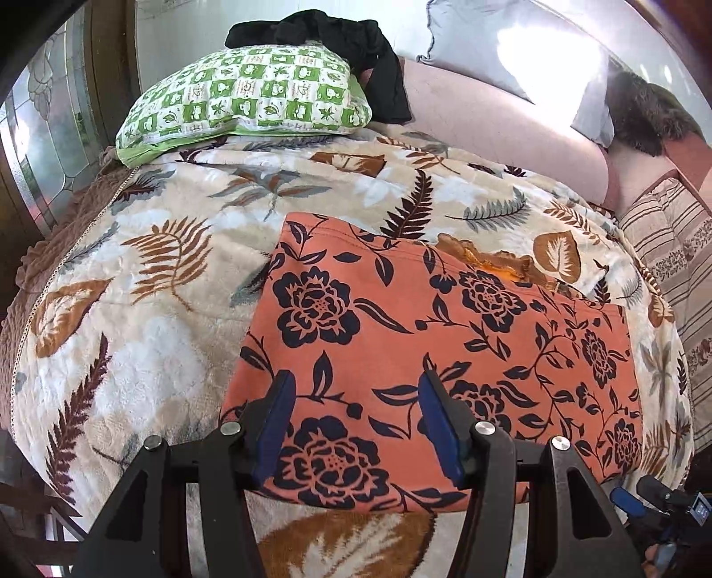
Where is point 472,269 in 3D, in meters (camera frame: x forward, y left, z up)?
(0.271, -0.125, 0.038)

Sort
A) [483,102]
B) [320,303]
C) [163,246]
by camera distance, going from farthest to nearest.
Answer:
[483,102] > [163,246] > [320,303]

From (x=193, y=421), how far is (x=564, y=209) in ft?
2.411

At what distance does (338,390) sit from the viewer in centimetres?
18.2

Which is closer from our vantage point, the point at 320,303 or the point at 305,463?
the point at 305,463

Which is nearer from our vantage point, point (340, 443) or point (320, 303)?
point (340, 443)

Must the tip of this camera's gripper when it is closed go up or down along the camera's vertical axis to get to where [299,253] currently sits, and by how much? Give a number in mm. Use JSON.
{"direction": "up", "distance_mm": 81}

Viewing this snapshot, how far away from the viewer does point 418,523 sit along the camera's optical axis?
15.1cm

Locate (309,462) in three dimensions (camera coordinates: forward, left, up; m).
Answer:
(0.149, 0.029, -0.098)

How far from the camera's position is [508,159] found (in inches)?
19.40

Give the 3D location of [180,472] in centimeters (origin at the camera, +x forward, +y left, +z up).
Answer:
(6.0, 5.4, -5.2)

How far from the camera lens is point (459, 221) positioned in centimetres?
36.9

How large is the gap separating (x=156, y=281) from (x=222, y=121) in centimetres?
31.7

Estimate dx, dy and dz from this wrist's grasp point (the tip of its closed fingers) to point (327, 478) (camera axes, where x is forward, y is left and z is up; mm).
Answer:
(11, 17, -71)

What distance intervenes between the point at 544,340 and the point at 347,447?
212 millimetres

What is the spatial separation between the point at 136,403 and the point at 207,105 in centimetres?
45.7

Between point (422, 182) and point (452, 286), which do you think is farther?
point (422, 182)

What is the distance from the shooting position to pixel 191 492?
140 millimetres

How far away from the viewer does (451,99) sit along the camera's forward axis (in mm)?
443

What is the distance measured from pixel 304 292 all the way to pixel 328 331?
0.040 m

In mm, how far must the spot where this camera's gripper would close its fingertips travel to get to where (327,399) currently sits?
59

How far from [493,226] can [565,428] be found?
1.029ft

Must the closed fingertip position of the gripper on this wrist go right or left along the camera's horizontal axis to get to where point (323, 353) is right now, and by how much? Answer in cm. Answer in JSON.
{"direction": "left", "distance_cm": 2.3}

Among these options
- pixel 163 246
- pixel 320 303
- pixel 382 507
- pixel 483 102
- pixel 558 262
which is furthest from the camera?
pixel 483 102

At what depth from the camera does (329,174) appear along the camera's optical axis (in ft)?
1.217

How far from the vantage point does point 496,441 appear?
0.068 m

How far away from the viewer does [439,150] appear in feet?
1.616
